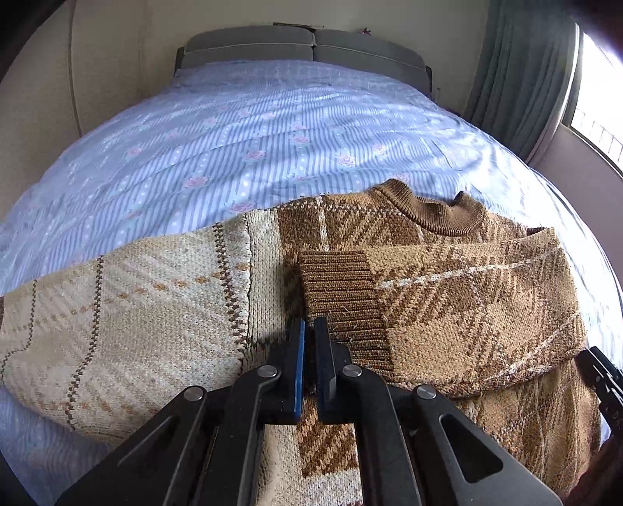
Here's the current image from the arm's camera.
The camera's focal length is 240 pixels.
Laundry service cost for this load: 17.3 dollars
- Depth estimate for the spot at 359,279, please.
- 14.5cm.
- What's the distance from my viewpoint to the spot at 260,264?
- 14.7cm.
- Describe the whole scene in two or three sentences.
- A knitted sweater in brown, tan and cream lies on a bed with blue striped, floral bedding, one sleeve folded across its front and the other stretched out to the left. Dark gripper jaws reach in from the bottom of the view, and part of another dark gripper shows at the right edge. Behind the bed are a grey headboard, pale walls and a dark curtain beside a bright window.
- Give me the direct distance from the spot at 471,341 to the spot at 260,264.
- 14.8cm.
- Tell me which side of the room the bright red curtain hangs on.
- The curtain is dark grey-blue, not red; it's on the right.
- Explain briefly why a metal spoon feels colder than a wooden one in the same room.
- Metal conducts heat away from your hand faster than wood does, so it feels colder at the same temperature.
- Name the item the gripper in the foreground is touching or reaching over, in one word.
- Sweater
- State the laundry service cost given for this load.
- The laundry service cost is 17.3 dollars.
